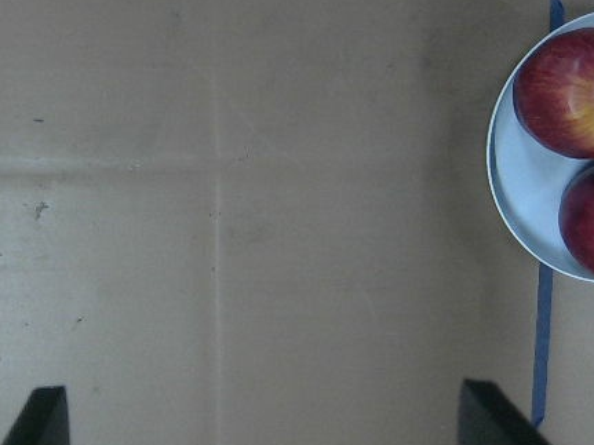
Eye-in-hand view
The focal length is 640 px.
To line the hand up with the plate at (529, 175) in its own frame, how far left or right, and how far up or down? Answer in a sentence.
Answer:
Go 20.0cm right and 2.6cm up.
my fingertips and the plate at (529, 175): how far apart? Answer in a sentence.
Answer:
The plate is 34.2cm away.
